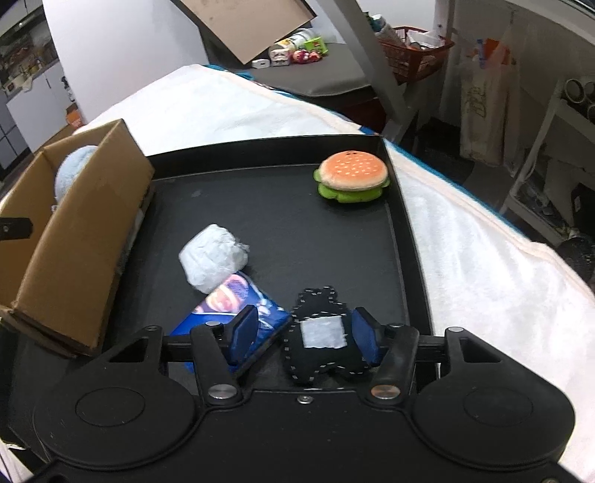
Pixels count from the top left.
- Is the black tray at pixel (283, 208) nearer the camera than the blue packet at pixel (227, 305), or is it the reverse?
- The blue packet.
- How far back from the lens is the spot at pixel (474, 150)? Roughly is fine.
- 19 in.
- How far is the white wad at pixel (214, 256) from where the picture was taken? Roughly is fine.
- 7 in.
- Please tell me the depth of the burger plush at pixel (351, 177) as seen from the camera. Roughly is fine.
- 9 in.
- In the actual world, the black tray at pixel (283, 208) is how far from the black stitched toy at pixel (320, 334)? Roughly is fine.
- 5 in.
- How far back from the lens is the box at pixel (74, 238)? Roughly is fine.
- 6 in.
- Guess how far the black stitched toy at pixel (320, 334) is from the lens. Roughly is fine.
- 6 in.
